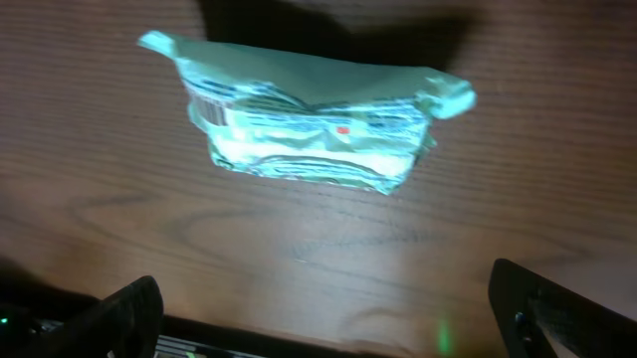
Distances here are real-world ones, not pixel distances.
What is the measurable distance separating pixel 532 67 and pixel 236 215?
0.190 meters

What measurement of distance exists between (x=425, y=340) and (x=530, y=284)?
0.251 metres

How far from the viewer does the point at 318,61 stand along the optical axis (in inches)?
5.42

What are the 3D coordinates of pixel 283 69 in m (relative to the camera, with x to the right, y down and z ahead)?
(-0.013, -0.043, 0.128)

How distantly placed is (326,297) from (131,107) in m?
0.206

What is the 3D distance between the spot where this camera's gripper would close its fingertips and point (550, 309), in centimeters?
5.8

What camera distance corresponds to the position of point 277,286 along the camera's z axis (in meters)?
0.280

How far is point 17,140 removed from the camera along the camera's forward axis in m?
0.224

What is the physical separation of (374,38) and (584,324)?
0.119 meters

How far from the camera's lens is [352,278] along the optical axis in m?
0.251

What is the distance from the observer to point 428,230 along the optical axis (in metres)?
0.203

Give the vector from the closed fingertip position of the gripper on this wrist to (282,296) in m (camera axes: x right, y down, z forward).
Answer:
(-0.030, 0.072, 0.195)

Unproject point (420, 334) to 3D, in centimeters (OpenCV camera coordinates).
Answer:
(9.3, 14.0, 28.5)

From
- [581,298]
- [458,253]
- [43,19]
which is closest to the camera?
[581,298]

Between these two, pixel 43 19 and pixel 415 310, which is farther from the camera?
pixel 415 310

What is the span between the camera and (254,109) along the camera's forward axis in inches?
4.89

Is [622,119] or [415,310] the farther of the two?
[415,310]

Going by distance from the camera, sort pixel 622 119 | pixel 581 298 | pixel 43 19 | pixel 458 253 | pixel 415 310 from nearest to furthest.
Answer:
pixel 581 298, pixel 622 119, pixel 43 19, pixel 458 253, pixel 415 310

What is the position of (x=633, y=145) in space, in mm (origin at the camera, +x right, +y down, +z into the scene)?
(144, -14, 146)

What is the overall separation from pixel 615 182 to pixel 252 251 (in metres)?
0.227

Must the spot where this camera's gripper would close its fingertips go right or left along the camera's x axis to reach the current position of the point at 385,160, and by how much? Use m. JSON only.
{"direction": "right", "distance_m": 0.030}

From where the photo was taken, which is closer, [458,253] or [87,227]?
[458,253]

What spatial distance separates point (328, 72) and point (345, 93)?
0.017 meters

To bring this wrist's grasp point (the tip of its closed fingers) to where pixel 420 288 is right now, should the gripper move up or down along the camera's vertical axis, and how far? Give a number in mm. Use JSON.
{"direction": "down", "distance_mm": 49}

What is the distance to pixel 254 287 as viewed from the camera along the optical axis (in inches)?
11.37

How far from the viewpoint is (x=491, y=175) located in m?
0.170

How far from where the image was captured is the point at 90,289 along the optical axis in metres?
0.363
